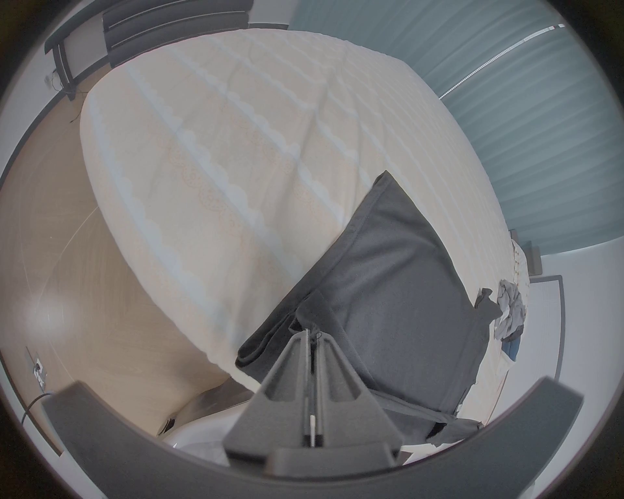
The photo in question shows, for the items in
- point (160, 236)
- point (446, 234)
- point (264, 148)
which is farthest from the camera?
point (446, 234)

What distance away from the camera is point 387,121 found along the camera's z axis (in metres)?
0.262

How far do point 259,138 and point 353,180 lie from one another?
4.63 inches

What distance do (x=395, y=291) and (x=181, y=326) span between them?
8.93 inches

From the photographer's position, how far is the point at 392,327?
17.8 centimetres

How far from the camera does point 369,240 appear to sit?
0.182 meters

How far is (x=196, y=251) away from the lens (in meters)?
0.121

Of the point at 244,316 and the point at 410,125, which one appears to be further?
the point at 410,125

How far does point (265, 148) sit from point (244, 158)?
0.082ft

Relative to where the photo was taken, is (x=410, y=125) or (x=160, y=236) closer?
(x=160, y=236)

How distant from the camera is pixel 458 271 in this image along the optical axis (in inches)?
10.80

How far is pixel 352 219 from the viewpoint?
18.1 centimetres

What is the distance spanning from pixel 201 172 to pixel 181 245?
6.8 cm

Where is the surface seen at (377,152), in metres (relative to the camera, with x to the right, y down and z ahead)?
(0.101, -0.147, 0.224)

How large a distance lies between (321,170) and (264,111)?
102 millimetres

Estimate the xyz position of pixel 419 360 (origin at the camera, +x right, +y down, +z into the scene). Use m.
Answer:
(0.160, 0.163, 0.194)

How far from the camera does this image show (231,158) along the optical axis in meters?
0.141

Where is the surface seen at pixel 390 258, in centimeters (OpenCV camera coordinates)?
(9.5, 1.0, 19.1)

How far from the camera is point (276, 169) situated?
0.157m

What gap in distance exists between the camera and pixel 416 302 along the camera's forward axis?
0.202 m

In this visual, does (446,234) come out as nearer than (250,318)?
No

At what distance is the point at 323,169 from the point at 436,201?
249 mm

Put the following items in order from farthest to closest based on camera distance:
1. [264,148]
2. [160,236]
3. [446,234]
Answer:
[446,234] → [264,148] → [160,236]
